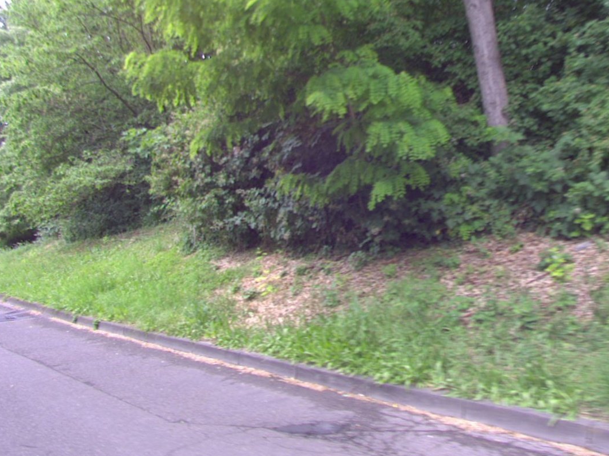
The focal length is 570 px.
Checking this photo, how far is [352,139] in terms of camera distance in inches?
325

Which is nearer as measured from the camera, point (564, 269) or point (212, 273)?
point (564, 269)

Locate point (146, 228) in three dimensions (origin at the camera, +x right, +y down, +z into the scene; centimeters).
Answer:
(-541, 0, 2039)

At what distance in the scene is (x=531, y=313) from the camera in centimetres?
547

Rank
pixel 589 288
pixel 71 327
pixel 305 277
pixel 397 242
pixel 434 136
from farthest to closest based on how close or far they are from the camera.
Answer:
1. pixel 71 327
2. pixel 305 277
3. pixel 397 242
4. pixel 434 136
5. pixel 589 288

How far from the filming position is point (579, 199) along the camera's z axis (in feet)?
22.0

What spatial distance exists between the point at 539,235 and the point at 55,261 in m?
16.6

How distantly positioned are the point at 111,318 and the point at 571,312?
717 centimetres

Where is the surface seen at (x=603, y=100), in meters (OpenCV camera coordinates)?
(3.57, -1.48, 6.56)

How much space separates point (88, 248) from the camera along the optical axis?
1987 centimetres

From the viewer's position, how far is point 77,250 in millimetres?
20269

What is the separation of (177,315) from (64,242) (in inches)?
664

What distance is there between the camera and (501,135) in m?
7.83

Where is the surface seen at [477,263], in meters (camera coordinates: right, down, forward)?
(2.15, 0.43, 6.97)

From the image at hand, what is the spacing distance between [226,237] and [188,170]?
197 cm

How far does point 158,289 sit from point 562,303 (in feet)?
22.2

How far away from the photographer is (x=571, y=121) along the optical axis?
783 centimetres

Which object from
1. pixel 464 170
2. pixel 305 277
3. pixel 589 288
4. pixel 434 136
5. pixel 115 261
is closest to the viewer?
pixel 589 288

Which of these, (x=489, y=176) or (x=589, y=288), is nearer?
(x=589, y=288)

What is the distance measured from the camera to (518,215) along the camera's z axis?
7335mm

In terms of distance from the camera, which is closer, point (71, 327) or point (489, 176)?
point (489, 176)

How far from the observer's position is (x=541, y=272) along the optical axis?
6.18m

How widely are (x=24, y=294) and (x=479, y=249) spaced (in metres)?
11.0
